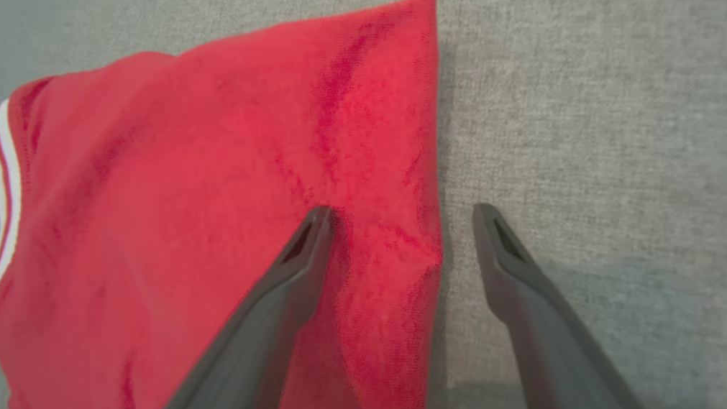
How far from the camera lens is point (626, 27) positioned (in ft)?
0.286

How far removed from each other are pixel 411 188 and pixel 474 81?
39 millimetres

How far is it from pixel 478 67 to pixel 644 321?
0.262 ft

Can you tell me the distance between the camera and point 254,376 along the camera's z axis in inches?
2.51

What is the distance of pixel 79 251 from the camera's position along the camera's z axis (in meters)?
0.149

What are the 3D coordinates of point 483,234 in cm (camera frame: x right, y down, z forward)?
(3.1, 0.8, 9.0)

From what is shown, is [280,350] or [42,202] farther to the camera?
[42,202]

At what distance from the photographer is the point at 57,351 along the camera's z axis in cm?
15.6

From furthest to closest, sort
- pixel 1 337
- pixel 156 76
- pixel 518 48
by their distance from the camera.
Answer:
pixel 1 337, pixel 156 76, pixel 518 48

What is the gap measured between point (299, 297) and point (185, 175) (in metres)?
0.072

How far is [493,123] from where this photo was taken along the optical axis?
99 millimetres

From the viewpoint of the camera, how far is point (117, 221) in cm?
13.7

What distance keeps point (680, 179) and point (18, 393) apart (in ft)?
0.892

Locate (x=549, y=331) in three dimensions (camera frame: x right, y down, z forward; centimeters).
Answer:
(3.6, 2.4, 6.7)

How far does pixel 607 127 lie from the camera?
86 millimetres

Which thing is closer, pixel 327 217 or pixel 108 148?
pixel 327 217

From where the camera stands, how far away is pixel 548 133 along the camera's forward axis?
92 millimetres

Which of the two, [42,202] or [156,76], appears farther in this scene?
[42,202]

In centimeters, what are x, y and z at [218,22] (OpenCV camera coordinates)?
(-6.5, -8.2, 16.0)

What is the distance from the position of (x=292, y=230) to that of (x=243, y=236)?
17 millimetres

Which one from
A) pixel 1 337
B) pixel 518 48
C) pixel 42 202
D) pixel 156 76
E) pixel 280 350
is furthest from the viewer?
pixel 1 337

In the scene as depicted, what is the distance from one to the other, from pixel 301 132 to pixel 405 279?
55mm

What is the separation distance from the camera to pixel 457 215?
0.331ft
